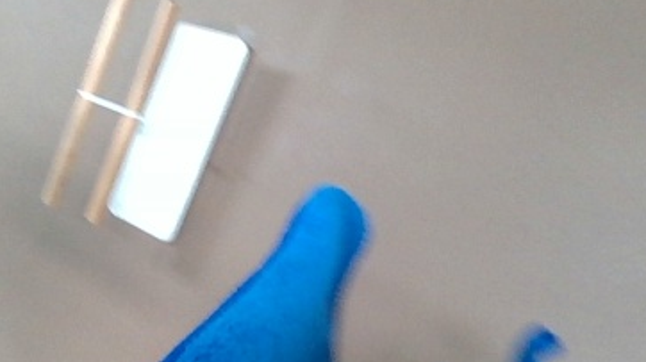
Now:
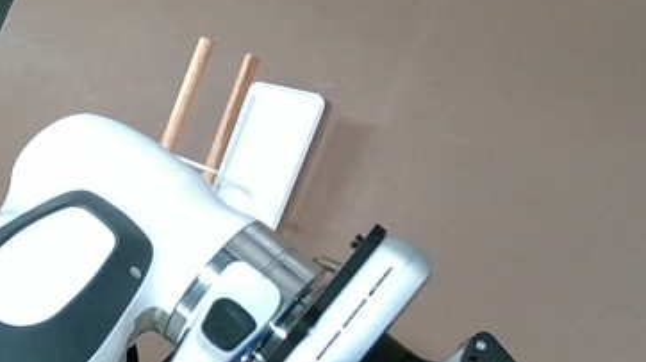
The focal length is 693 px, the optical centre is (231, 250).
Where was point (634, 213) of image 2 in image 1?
[519, 161]
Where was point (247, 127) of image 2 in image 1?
[175, 71]
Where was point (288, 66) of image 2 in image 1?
[214, 9]
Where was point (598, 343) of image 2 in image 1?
[480, 282]
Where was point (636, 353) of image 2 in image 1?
[512, 292]
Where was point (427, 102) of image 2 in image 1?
[342, 50]
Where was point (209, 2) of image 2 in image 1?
out of view
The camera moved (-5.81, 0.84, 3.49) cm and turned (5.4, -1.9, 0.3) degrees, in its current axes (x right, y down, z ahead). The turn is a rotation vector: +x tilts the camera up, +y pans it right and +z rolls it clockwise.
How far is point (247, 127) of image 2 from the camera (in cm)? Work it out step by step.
Same point in image 1: (175, 71)
Lens distortion: small
Without the rotation = (175, 71) rotated by (-5.4, 1.9, -0.3) degrees = (198, 140)
Disparity in x = 198 − 247 = -49 px
Pixels from centre = 198 − 231 = -33 px
Depth = (focal length × move right − pixels from centre × move ahead) ÷ disparity = (693 × (-5.81) − (-33) × 3.49) ÷ (-49) = (-4026.33 − (-115.17)) ÷ (-49) = -3911.16 ÷ (-49) = 79.8 cm
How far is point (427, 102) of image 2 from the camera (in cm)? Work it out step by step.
Same point in image 1: (342, 50)
Lens distortion: small
Without the rotation = (342, 50) rotated by (-5.4, 1.9, -0.3) degrees = (362, 118)
Disparity in x = 362 − 427 = -65 px
Pixels from centre = 362 − 231 = 131 px
Depth = (focal length × move right − pixels from centre × move ahead) ÷ disparity = (693 × (-5.81) − 131 × 3.49) ÷ (-65) = (-4026.33 − 457.19) ÷ (-65) = -4483.52 ÷ (-65) = 69.0 cm
